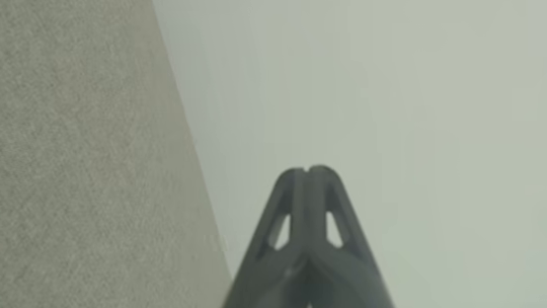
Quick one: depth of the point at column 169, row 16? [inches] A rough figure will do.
About 23 in from the camera.
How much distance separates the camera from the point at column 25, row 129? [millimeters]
About 227 mm.
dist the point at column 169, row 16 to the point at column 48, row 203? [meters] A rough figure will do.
Somewhere around 0.40 m.
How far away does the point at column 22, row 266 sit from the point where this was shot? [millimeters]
Somewhere near 219 mm.
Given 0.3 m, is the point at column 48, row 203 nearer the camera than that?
Yes
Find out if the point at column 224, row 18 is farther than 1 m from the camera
No
